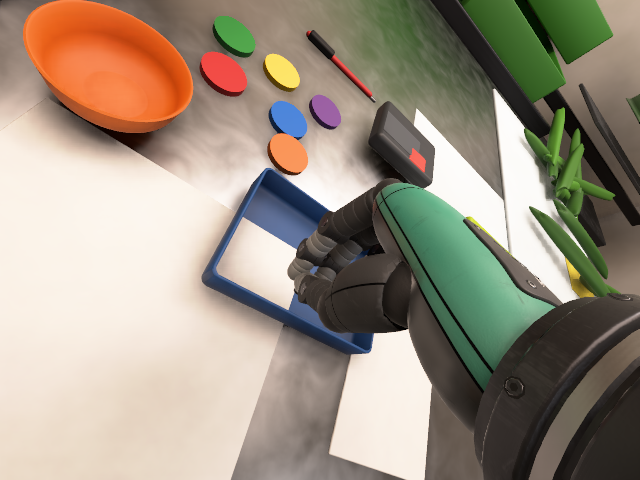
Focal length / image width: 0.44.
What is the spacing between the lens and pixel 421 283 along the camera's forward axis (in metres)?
0.088

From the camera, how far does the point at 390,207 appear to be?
0.390 feet

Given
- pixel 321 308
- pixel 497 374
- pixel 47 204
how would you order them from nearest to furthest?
pixel 497 374 → pixel 321 308 → pixel 47 204

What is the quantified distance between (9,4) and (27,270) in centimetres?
22.8

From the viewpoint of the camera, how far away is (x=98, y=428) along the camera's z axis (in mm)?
189

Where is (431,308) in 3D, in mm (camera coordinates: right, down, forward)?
(31, 19, 82)

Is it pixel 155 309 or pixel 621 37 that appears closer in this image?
pixel 155 309

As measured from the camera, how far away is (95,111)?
0.697 ft

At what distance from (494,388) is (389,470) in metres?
0.322

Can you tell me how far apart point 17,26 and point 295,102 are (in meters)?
0.275

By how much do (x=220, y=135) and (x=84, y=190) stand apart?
0.465 ft

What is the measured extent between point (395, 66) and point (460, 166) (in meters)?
0.267

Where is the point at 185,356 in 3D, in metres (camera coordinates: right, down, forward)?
(-0.105, 0.091, 0.231)

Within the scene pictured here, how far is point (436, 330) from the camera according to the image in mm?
78

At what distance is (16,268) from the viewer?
19.2cm

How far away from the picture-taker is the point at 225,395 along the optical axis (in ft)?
0.780

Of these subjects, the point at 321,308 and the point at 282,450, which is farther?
the point at 282,450

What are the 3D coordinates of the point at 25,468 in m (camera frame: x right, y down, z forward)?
(-0.166, 0.129, 0.167)

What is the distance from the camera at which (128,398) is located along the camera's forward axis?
20.3 cm

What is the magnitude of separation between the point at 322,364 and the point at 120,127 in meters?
0.279

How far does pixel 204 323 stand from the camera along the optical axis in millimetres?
246

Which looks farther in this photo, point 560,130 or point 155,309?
point 560,130

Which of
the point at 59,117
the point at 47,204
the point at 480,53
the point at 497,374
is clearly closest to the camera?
the point at 497,374
